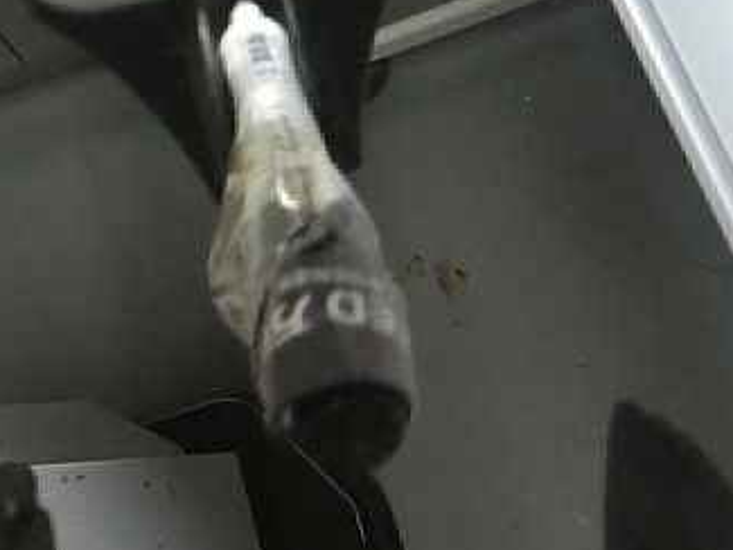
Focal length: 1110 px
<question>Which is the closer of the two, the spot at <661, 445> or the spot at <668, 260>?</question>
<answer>The spot at <661, 445> is the nearer one.</answer>
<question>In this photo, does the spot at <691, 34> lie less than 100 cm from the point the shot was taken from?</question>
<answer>Yep.</answer>
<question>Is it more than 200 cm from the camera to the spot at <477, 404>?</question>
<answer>Nope.</answer>
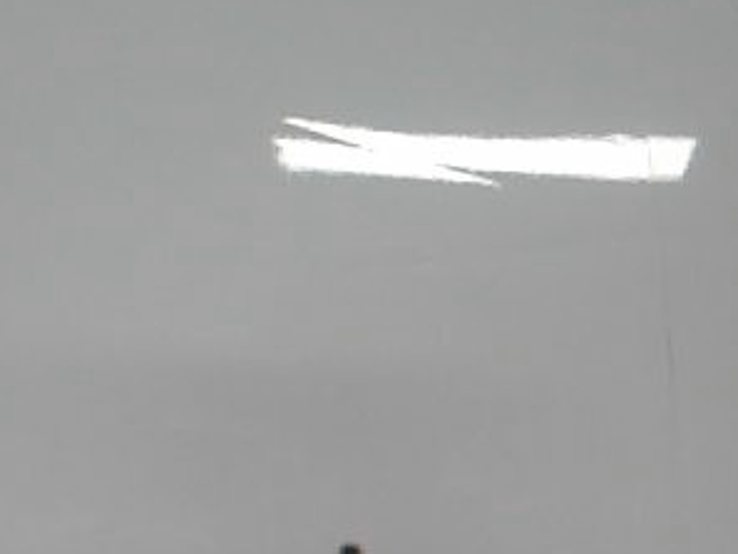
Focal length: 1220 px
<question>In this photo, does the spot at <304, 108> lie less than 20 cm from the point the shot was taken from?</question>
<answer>Nope.</answer>
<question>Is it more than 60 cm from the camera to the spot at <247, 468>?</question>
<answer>Nope.</answer>
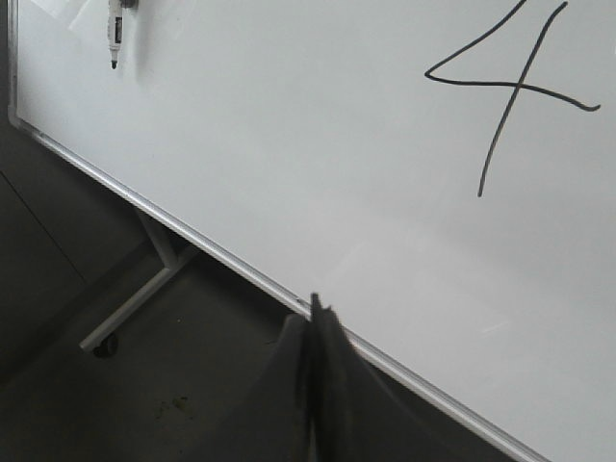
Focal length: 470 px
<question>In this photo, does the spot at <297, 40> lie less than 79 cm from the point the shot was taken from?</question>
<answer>Yep.</answer>
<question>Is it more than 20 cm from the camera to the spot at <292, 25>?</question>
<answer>Yep.</answer>
